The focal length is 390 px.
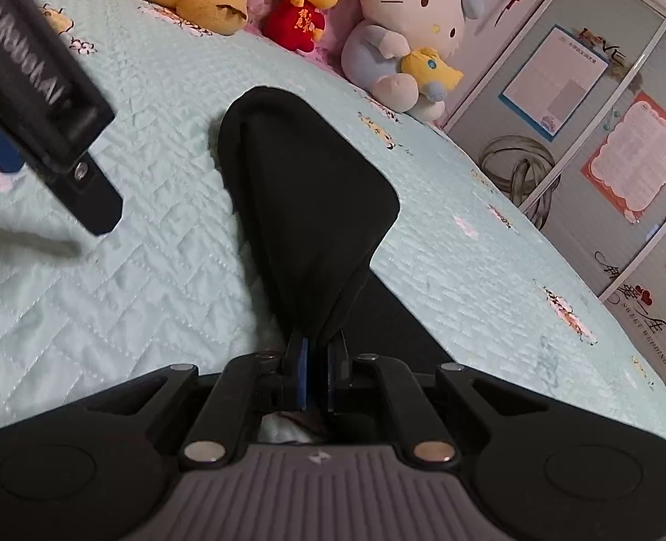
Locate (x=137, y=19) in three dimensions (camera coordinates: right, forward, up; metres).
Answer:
(-0.276, 0.414, 0.352)

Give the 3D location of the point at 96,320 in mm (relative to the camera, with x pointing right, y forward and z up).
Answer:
(-90, 128, -20)

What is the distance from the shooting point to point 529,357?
349mm

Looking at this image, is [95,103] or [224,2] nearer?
[95,103]

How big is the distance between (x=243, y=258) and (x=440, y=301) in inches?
7.16

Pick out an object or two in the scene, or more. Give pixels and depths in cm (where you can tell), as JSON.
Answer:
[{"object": "white cat", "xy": [409, 13], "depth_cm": 96.2}, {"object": "black garment", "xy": [310, 196]}]

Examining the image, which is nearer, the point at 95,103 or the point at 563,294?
the point at 95,103

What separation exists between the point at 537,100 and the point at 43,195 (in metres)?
2.455

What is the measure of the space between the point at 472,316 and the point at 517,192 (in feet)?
6.798

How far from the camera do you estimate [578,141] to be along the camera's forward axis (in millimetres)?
1821

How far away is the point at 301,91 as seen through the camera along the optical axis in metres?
0.578

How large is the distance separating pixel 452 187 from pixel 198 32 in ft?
1.781

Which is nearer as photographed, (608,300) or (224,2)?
(224,2)

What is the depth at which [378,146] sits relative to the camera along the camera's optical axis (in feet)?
1.970

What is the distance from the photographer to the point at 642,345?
63.91 inches

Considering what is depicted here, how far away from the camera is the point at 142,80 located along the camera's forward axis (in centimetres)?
29.1

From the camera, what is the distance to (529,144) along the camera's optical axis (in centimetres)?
201.4

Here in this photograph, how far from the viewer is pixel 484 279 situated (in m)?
0.437
